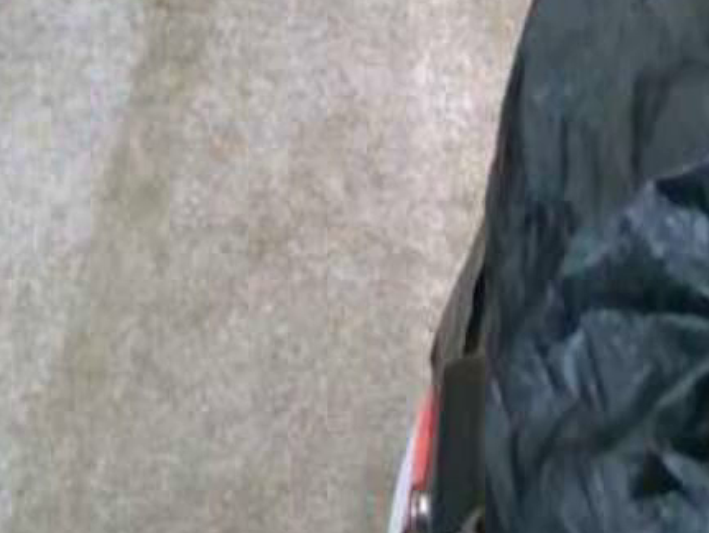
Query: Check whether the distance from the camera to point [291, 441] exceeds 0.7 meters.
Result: No
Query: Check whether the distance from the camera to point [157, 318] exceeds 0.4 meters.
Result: Yes
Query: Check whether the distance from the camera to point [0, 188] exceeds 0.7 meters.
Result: No
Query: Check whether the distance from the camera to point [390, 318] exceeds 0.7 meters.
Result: No
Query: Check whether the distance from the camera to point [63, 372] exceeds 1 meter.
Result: No
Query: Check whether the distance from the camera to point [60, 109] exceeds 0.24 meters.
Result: Yes
